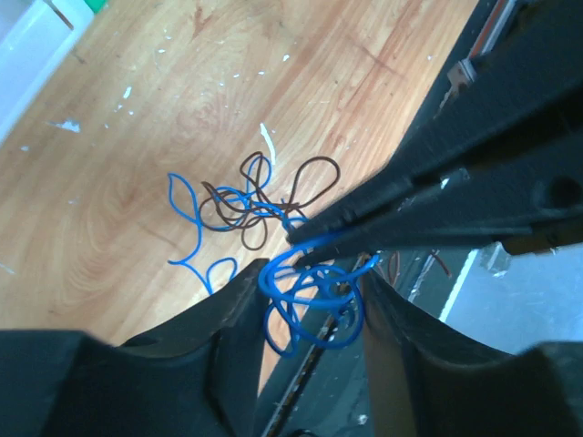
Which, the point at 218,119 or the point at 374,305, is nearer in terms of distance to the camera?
the point at 374,305

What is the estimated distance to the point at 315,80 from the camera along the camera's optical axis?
0.335 metres

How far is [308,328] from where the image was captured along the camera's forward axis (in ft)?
1.177

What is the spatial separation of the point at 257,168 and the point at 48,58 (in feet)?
0.491

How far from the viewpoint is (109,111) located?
26.7 cm

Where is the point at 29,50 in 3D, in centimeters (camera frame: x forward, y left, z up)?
(21.1, 13.5, 8.7)

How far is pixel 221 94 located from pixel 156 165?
72 mm

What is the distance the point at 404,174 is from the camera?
109 millimetres

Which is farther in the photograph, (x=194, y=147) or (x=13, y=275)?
(x=194, y=147)

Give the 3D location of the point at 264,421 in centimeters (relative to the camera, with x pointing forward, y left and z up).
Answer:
(34.9, 2.4, -18.1)

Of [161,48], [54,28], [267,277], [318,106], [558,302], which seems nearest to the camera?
[267,277]

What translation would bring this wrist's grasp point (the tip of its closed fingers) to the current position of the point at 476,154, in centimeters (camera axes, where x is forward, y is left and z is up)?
(-4.8, -4.0, 3.7)

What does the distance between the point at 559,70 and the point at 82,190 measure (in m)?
0.266

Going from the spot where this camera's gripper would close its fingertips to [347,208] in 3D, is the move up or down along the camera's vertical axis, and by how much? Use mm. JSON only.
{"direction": "up", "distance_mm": 23}

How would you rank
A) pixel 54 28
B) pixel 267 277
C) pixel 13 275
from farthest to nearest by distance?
pixel 13 275 > pixel 54 28 > pixel 267 277

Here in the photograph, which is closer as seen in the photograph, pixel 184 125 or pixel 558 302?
pixel 184 125

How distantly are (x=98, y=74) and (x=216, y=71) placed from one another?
0.079 m

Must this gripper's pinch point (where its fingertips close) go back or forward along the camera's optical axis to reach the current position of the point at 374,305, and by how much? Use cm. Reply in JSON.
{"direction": "back", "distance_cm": 3.7}

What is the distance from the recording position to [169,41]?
0.919ft

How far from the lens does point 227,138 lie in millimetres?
304

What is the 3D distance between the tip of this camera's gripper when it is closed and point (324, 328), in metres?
0.235

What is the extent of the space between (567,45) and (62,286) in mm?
287

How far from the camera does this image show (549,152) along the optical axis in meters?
0.087

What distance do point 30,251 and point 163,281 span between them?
0.273 feet

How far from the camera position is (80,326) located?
0.268 meters

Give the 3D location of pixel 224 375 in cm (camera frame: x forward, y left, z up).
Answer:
(8.6, 1.4, -3.4)

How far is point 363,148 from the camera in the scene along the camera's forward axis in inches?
14.30
